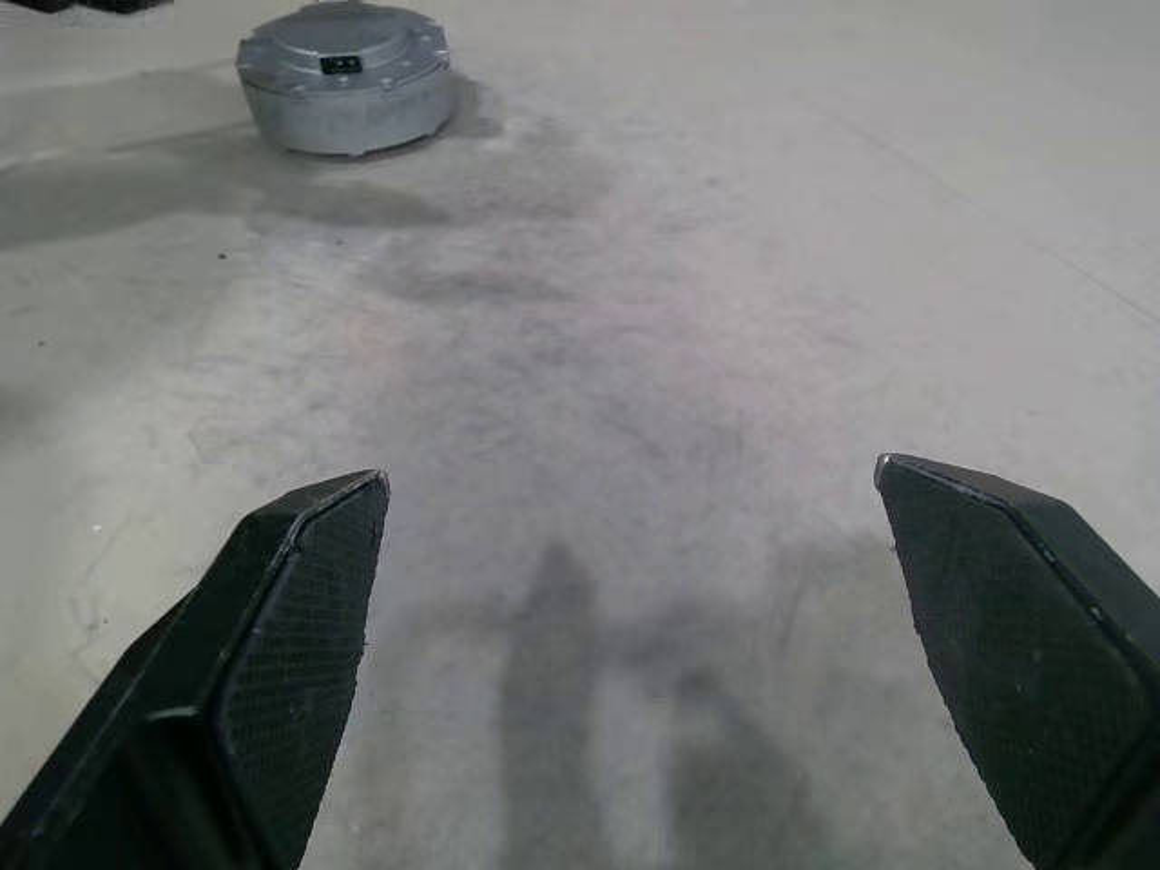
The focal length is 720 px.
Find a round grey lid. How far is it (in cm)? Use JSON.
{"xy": [332, 46], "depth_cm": 29.5}
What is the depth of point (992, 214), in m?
0.283
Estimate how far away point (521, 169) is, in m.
0.310
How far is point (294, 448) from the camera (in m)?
0.205
